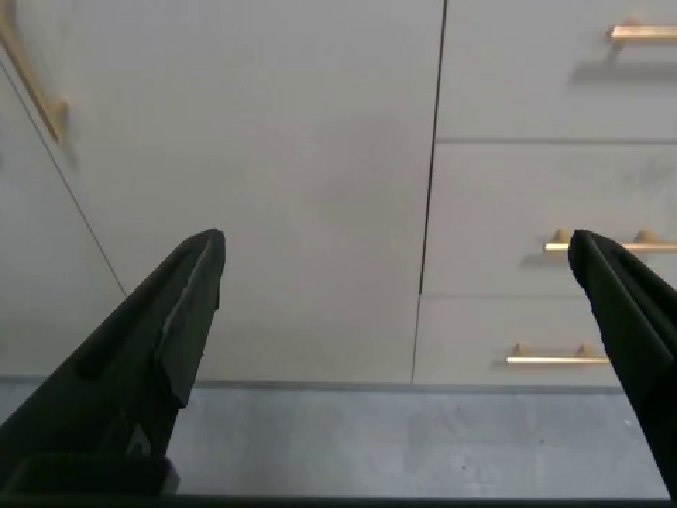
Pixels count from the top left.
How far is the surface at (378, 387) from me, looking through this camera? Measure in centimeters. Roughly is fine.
It's about 81 centimeters away.
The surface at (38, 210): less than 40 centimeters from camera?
no
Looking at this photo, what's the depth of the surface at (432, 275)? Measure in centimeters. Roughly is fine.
The surface at (432, 275) sits about 54 centimeters away.
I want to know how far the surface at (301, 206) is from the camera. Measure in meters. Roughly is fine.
Somewhere near 0.49 meters.
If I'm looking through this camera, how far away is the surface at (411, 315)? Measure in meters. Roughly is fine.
That's 0.60 meters.
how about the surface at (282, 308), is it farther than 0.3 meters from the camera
yes
